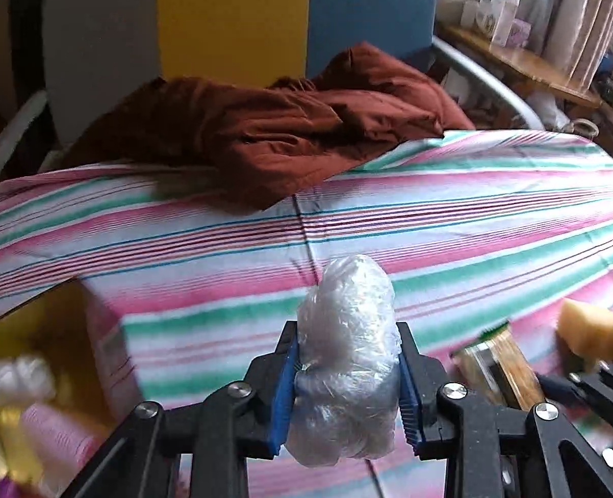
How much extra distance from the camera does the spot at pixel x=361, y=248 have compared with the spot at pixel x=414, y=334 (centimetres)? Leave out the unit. 4.4
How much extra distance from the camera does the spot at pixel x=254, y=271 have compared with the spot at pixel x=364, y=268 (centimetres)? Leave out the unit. 13.1
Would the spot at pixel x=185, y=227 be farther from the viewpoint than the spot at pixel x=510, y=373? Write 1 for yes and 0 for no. 1
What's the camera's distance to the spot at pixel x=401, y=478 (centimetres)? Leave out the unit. 14.9
